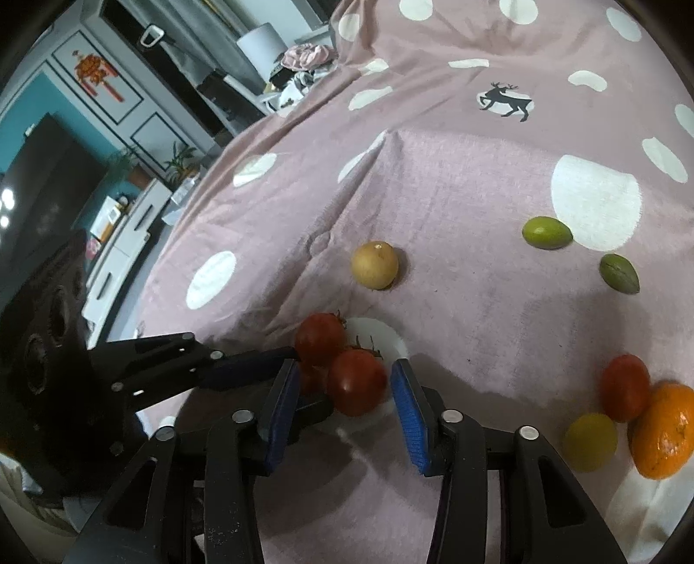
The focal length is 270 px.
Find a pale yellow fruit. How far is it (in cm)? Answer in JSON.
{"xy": [374, 261], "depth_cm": 14.7}
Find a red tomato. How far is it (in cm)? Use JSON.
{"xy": [358, 380], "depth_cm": 11.5}
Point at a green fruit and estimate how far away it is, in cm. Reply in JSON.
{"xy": [543, 231], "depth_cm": 11.7}
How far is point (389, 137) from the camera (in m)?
0.185
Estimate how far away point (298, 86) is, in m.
0.489
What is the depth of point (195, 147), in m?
1.810
